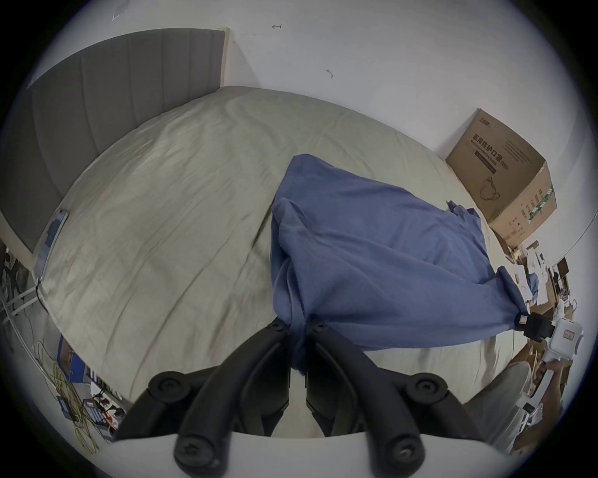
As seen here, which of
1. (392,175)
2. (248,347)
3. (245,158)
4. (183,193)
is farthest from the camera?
(392,175)

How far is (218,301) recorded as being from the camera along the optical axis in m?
0.16

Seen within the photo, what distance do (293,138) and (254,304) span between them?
371 mm

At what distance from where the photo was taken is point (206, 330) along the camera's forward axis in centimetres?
13.8

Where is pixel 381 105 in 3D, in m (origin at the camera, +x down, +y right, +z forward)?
(-0.759, 0.460, 0.736)

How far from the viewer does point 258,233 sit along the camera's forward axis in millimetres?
212

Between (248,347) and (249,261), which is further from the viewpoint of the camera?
(249,261)

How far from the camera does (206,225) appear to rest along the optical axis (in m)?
0.20

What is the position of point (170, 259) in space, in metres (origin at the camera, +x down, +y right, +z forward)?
(0.022, -0.146, 0.166)

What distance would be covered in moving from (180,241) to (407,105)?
3.924ft

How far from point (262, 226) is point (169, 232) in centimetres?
12.2

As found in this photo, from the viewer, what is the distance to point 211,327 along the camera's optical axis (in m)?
0.14

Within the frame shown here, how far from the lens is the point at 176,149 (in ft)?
0.90

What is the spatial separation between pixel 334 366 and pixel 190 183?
11.41 inches

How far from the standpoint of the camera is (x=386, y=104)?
727 mm

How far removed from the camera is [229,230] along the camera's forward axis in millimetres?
205

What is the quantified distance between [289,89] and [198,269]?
1.04 metres

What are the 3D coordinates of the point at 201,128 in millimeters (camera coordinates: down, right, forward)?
(-276, -242, 339)

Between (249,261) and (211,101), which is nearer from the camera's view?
(249,261)

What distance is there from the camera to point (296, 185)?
25.6 centimetres

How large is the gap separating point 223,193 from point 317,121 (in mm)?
449

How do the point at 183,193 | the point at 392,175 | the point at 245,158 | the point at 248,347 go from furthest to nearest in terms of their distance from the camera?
the point at 392,175 > the point at 245,158 > the point at 183,193 > the point at 248,347

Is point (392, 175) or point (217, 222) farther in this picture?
point (392, 175)
